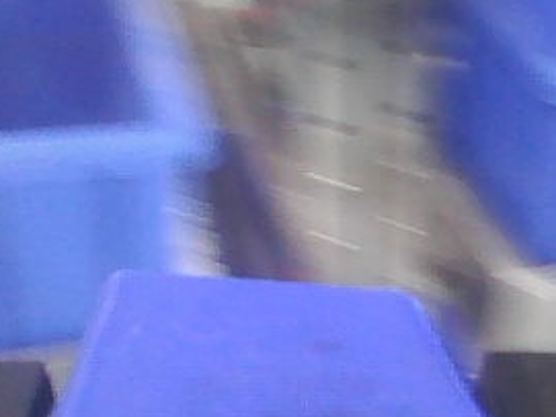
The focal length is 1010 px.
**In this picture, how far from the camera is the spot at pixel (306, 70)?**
That's 703mm.

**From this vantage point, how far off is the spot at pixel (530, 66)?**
Approximately 675mm.

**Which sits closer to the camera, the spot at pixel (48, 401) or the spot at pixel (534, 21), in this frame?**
Looks like the spot at pixel (48, 401).

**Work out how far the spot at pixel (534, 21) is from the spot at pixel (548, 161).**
Around 95mm.

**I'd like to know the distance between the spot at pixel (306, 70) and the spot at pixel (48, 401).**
Roughly 609mm in a straight line.

